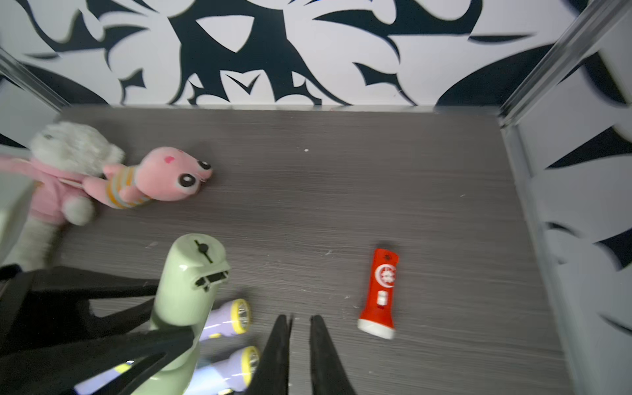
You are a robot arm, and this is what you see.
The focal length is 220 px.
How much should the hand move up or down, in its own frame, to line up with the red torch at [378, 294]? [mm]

167 mm down

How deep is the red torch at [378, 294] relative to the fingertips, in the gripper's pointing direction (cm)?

17 cm

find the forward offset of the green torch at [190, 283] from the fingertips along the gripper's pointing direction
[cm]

3 cm

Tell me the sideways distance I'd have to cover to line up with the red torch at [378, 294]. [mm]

105 mm right

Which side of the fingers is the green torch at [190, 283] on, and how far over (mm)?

67 mm left

